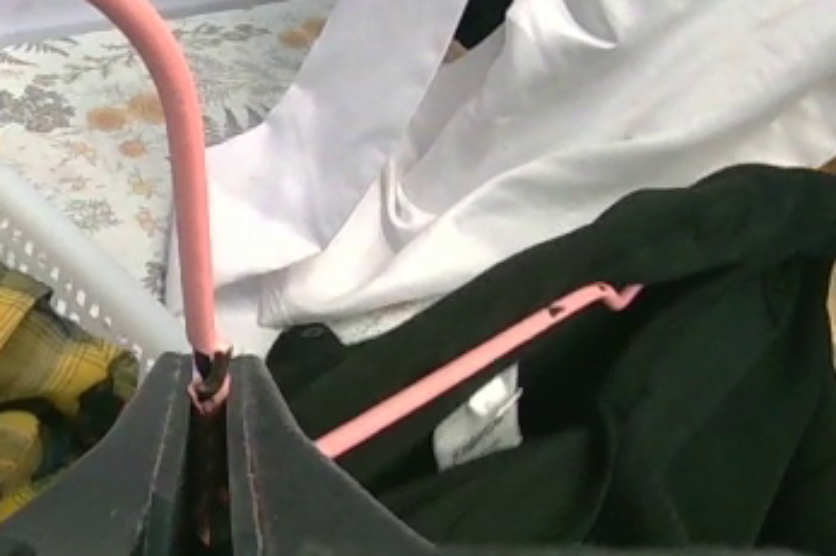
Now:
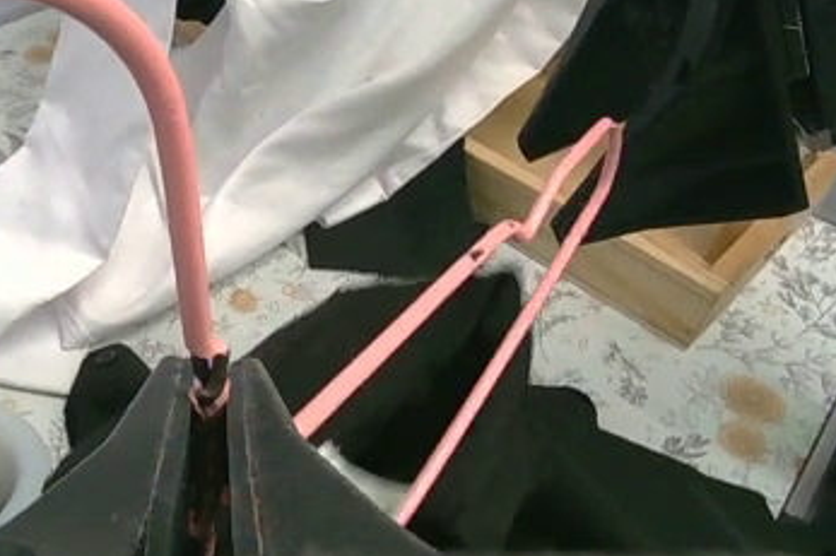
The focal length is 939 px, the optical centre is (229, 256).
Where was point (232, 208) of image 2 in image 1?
[454, 232]
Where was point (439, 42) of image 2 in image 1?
[713, 116]
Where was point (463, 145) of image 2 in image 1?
hidden
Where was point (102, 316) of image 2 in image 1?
[304, 303]
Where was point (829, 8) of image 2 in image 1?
out of view
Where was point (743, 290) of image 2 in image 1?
out of view
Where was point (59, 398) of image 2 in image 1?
hidden
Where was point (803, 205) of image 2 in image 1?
out of view
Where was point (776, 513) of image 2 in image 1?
out of view
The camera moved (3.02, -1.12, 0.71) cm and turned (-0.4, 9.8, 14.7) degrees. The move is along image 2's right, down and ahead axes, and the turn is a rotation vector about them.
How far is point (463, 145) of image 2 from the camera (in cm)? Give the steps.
Same point in image 1: hidden, so can't triangulate
Depth by eye ~ 67.1 cm
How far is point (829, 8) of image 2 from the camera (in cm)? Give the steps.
Same point in image 1: out of view, so can't triangulate
Depth by eye ~ 27.4 cm
